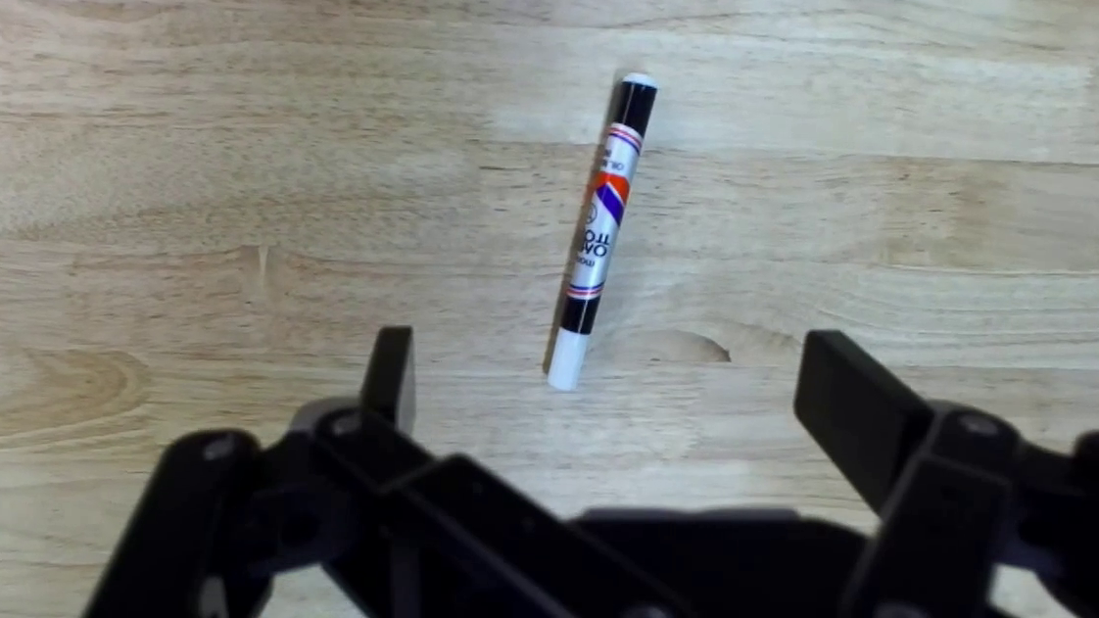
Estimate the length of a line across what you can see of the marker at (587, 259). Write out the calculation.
Real span ≈ 14.6 cm
Edges: (553, 387), (639, 73)
Apparent span = sqrt((639 - 553)^2 + (387 - 73)^2) = 326 px
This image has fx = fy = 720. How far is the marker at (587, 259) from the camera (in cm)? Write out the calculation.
Depth = focal length * real span / apparent span = 720 * 14.6 / 326 = 32.2 cm
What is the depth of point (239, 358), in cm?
33.7
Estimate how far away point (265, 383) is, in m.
0.34
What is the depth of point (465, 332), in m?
0.34
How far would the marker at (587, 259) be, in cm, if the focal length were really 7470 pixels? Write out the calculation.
Depth = focal length * real span / apparent span = 7470 * 14.6 / 326 = 334.5 cm
